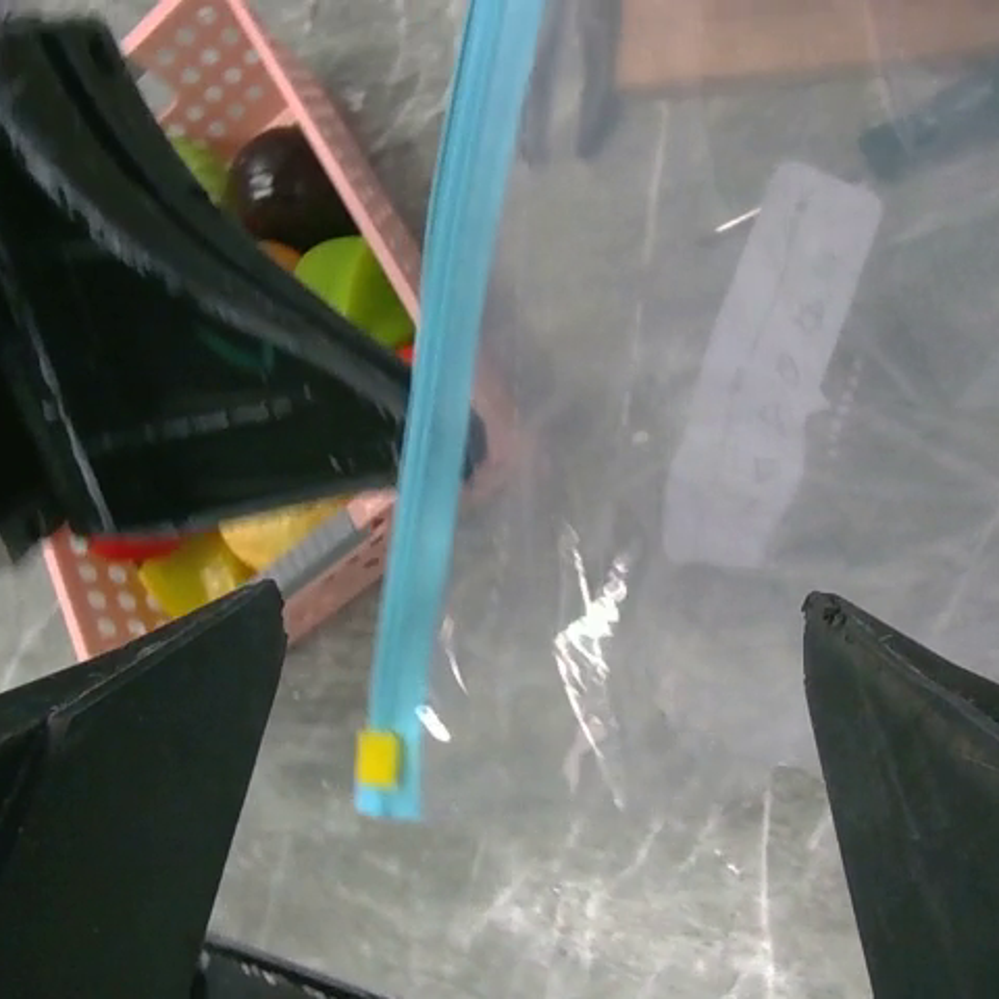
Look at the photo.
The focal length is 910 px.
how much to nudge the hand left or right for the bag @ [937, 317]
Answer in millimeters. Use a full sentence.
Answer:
The sideways correction needed to align the end effector with the bag is 147 millimeters to the right.
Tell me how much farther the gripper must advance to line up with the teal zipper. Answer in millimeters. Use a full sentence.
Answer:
Looking down the gripper's axis, the fingertips are behind the teal zipper by 96 millimeters.
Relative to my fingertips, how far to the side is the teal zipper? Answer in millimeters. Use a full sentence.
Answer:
With respect to the gripper tips, the lateral displacement of the teal zipper is 9 millimeters to the left.
